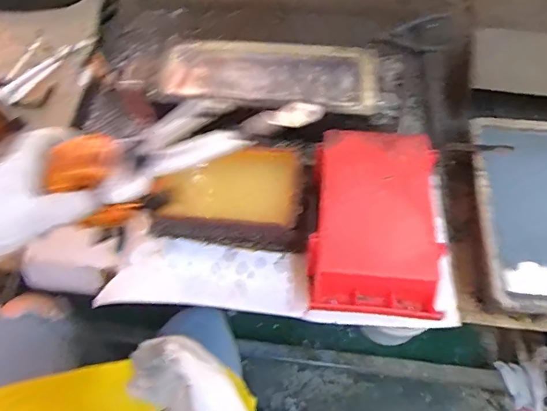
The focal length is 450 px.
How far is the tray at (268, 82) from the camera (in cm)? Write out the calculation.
Edges: (159, 70), (378, 83)
Physical span ≈ 34.5 cm
Span in pixels = sqrt((378 - 159)^2 + (83 - 70)^2) = 219 px
Depth = focal length * physical span / span in pixels = 450 * 34.5 / 219 = 70.9 cm
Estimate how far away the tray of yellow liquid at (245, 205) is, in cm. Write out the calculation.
Edges: (156, 186), (319, 199)
Physical span ≈ 23.4 cm
Span in pixels = sqrt((319 - 156)^2 + (199 - 186)^2) = 164 px
Depth = focal length * physical span / span in pixels = 450 * 23.4 / 164 = 64.2 cm
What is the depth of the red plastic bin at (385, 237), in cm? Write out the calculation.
Edges: (376, 132), (376, 313)
Physical span ≈ 22.7 cm
Span in pixels = 313 - 132 = 181 px
Depth = focal length * physical span / span in pixels = 450 * 22.7 / 181 = 56.4 cm
